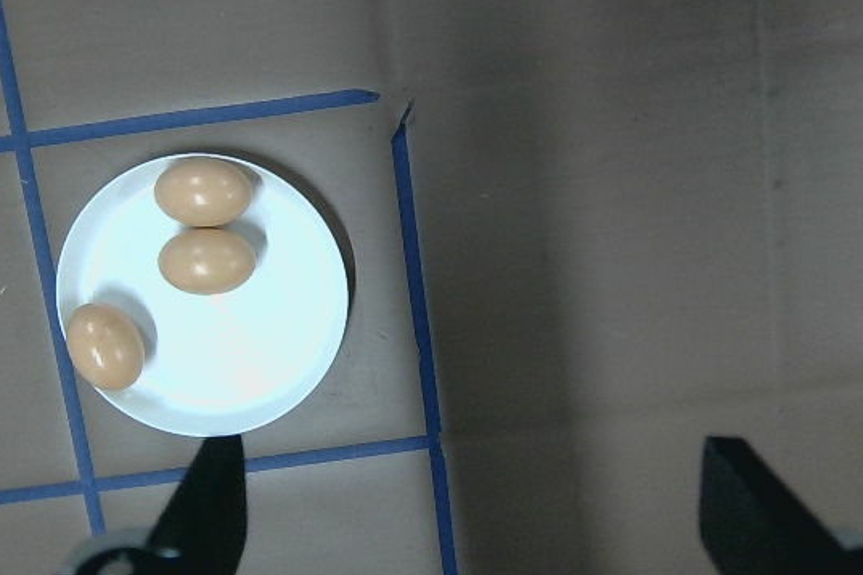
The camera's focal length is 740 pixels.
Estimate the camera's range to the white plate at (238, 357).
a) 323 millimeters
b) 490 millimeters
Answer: b)
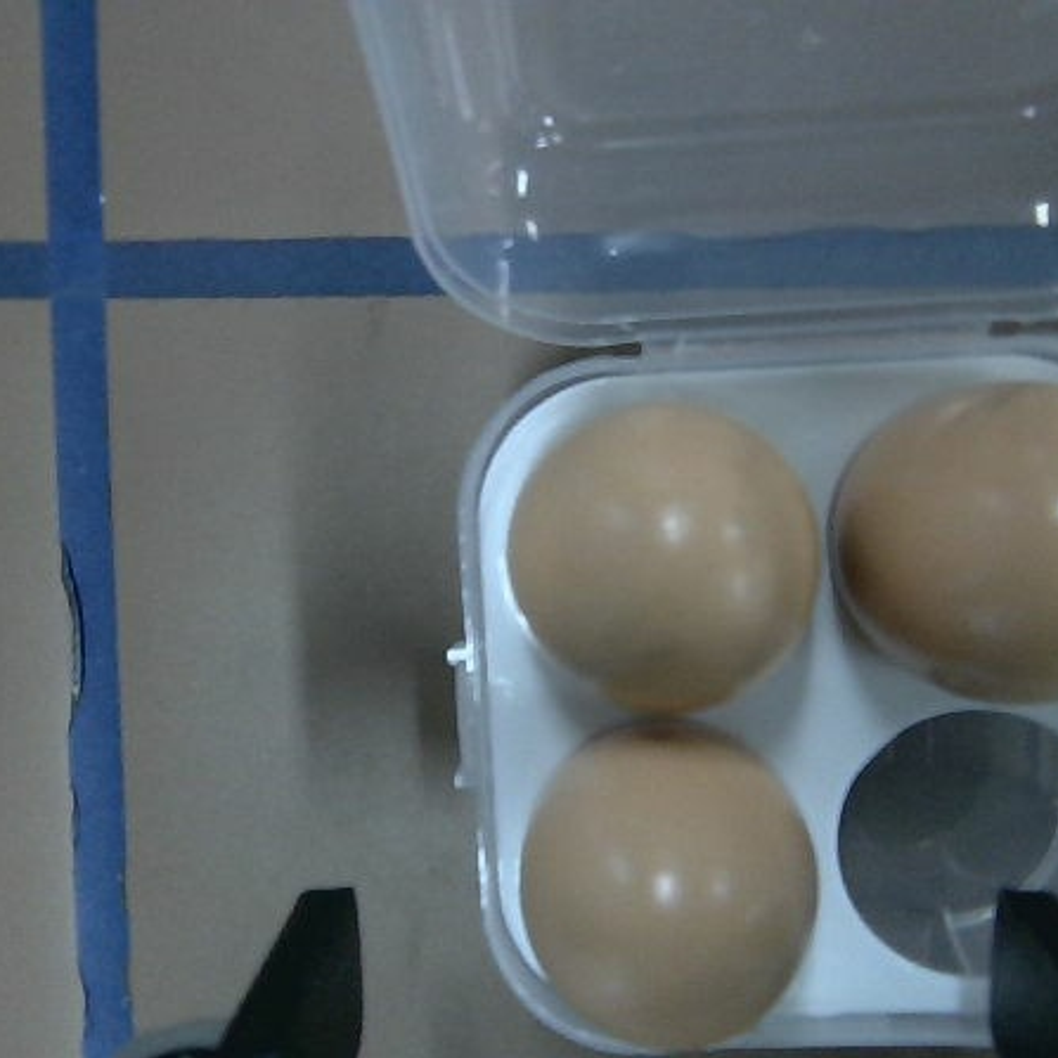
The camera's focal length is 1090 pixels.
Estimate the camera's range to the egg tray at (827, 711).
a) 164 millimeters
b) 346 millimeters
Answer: a)
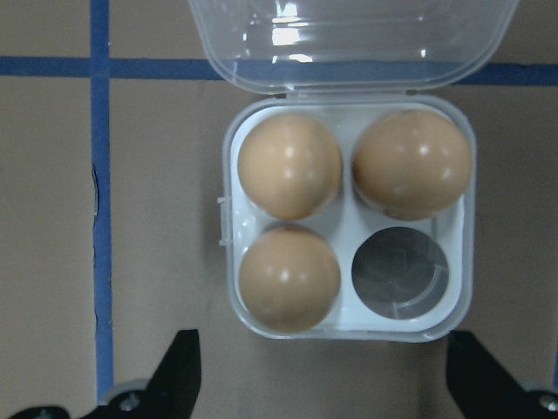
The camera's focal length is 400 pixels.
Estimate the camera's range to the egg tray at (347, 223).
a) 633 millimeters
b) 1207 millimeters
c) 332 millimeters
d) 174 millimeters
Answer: d)
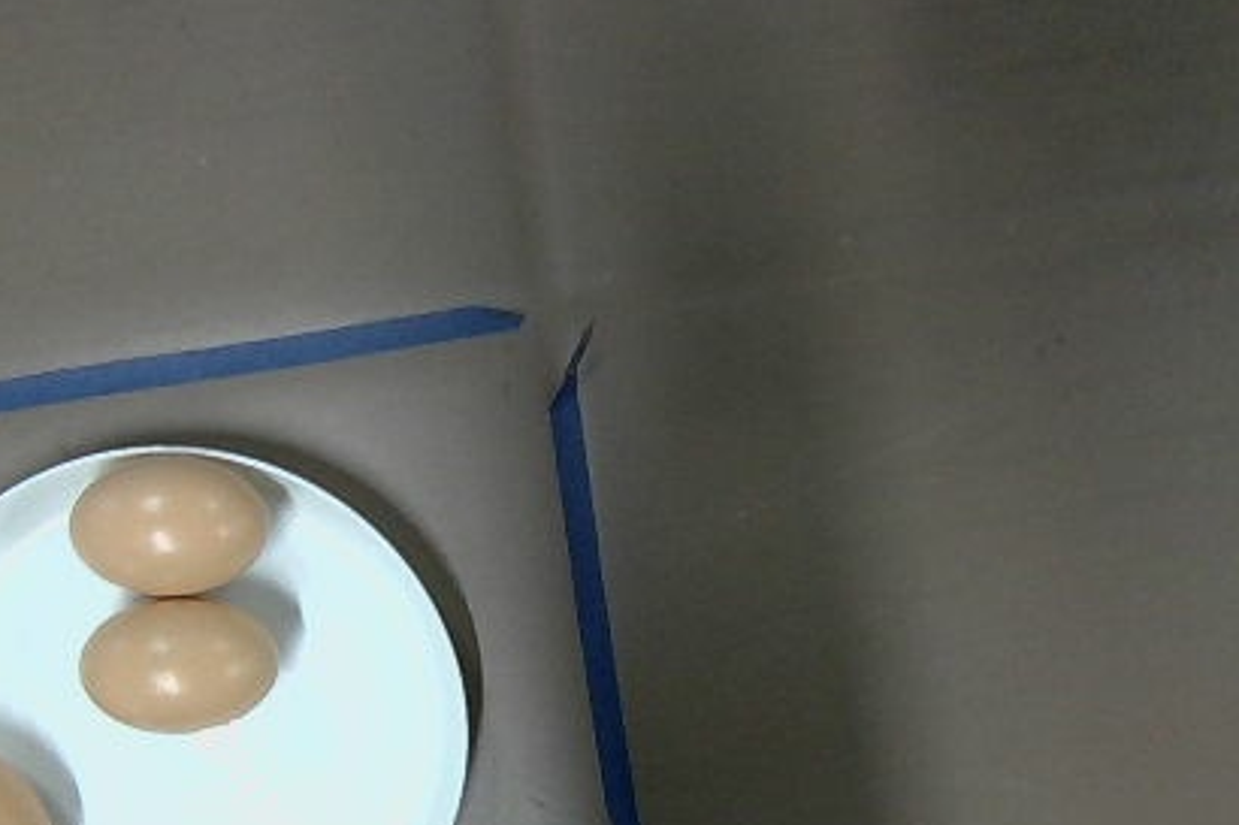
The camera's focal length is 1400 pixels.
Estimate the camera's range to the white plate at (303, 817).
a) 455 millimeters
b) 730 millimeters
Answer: a)
